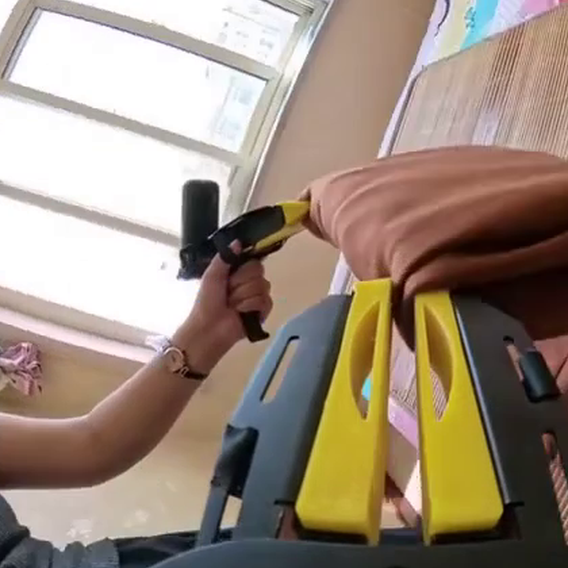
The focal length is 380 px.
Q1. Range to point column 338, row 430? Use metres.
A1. I'd estimate 0.073 m.

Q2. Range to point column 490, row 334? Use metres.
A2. I'd estimate 0.084 m.

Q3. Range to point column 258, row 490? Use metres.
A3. I'd estimate 0.065 m.

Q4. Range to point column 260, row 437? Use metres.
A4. I'd estimate 0.075 m.

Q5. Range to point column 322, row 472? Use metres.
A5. I'd estimate 0.066 m.

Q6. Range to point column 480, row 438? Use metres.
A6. I'd estimate 0.063 m.

